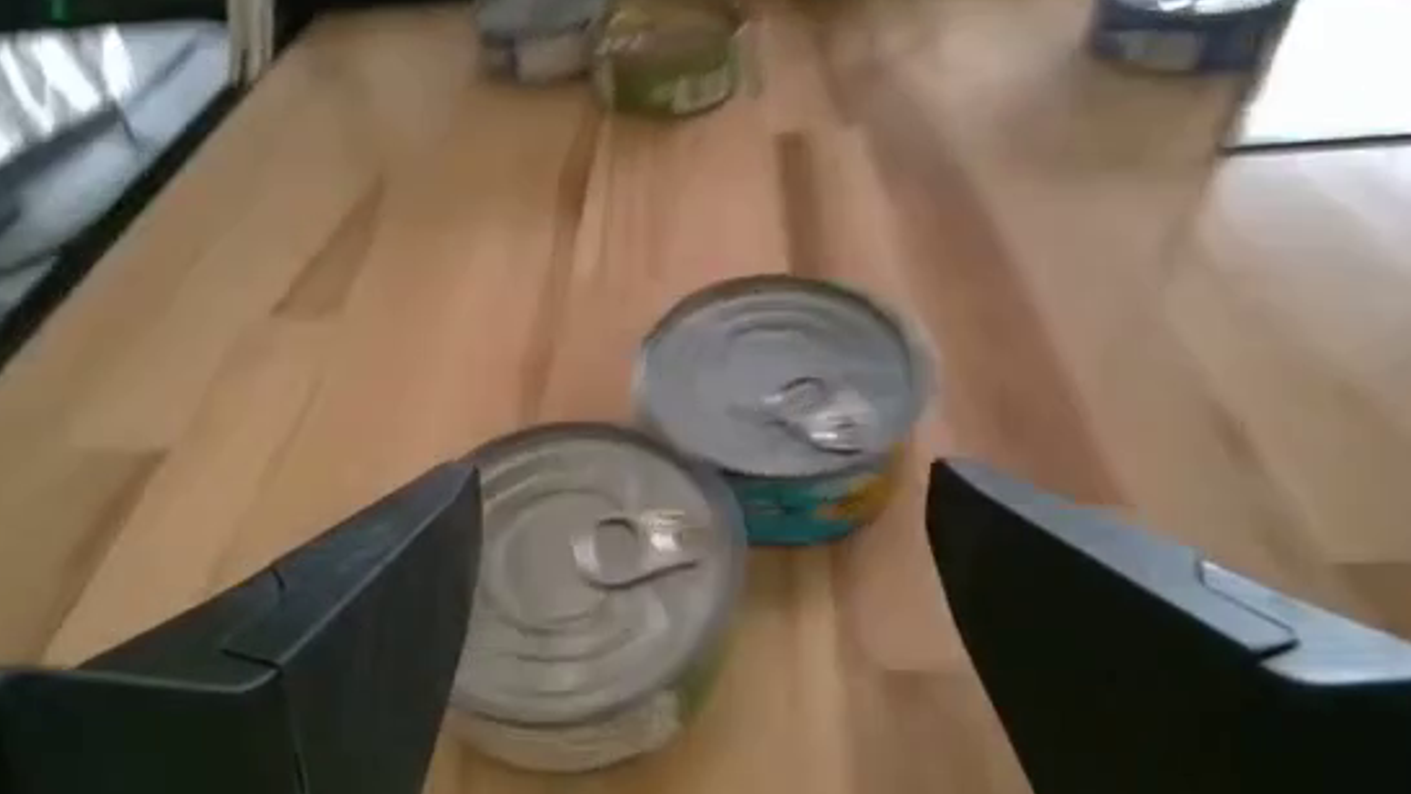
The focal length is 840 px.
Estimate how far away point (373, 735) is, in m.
0.074
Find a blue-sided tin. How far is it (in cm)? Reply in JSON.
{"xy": [1184, 14], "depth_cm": 40.9}
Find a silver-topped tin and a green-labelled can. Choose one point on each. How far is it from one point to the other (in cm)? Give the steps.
Silver-topped tin: at (543, 14), depth ~ 48.3 cm
Green-labelled can: at (668, 47), depth ~ 43.0 cm
Offset in the image plane ~ 7.9 cm
Depth offset = 48.3 - 43.0 = 5.3 cm
Distance = sqrt(offset in the image plane**2 + depth offset**2) = sqrt(7.9**2 + 5.3**2) = 9.5 cm
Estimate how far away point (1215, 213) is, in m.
0.338
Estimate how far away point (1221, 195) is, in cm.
34.6
